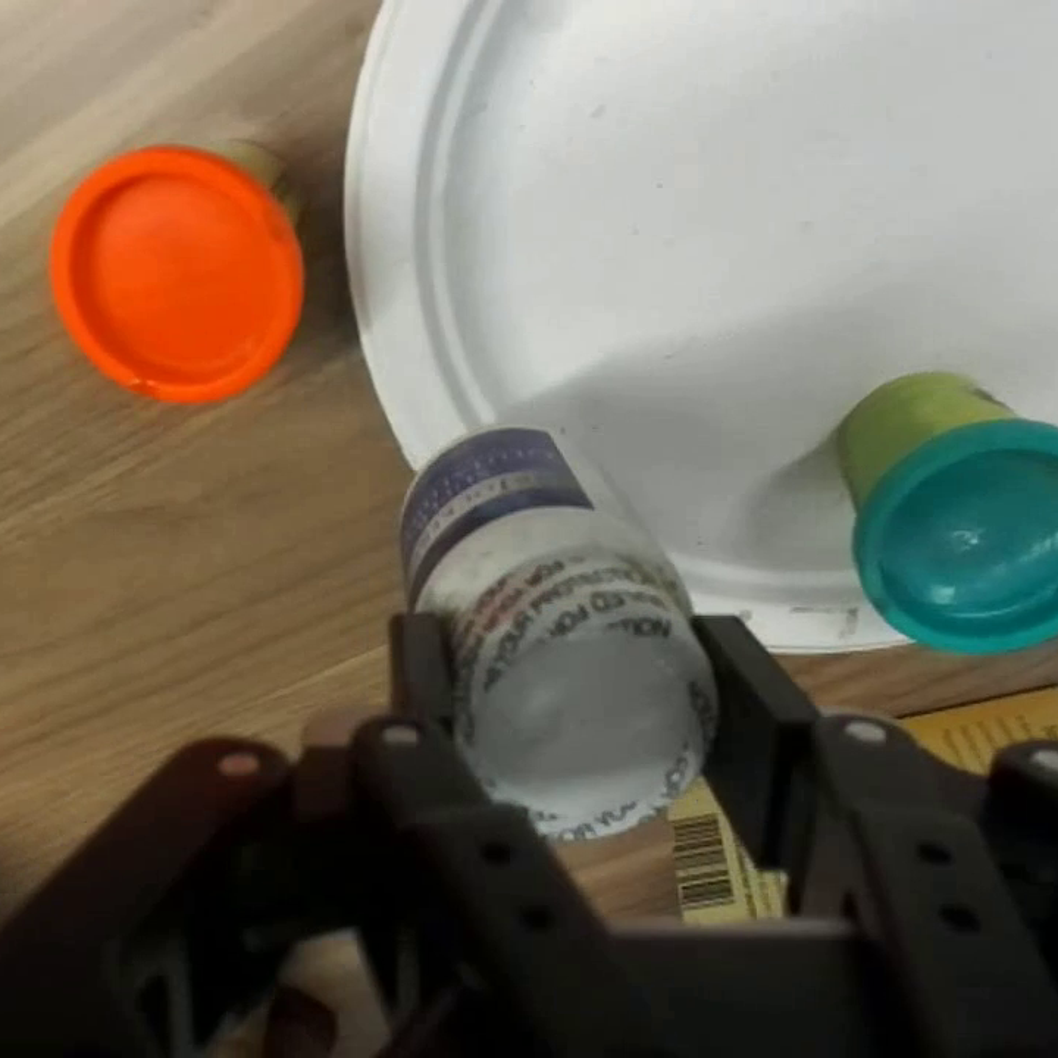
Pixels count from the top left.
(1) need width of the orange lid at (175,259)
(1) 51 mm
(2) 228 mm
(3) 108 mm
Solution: 1
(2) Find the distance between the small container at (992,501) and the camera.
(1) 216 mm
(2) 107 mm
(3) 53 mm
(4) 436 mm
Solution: 1
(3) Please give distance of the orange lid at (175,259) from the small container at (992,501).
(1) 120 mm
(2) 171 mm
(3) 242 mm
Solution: 2
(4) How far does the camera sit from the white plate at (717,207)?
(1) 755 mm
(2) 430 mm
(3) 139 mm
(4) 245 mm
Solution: 4
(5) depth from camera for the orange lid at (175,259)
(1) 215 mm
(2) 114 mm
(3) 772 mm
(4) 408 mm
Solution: 1
